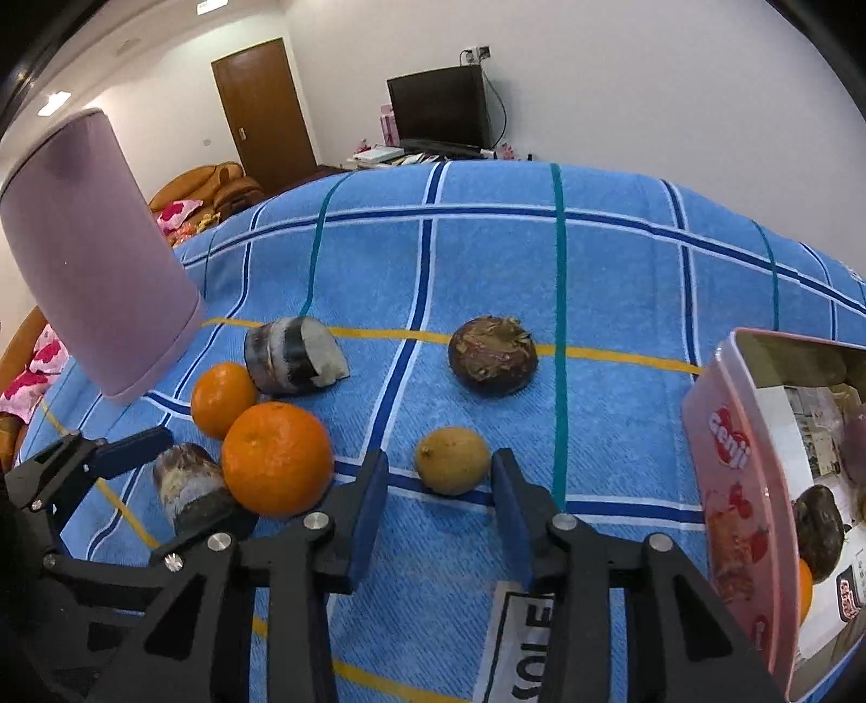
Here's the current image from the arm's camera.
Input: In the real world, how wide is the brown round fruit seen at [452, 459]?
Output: 26 millimeters wide.
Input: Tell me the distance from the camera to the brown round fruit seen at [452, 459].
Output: Maybe 110 millimeters.
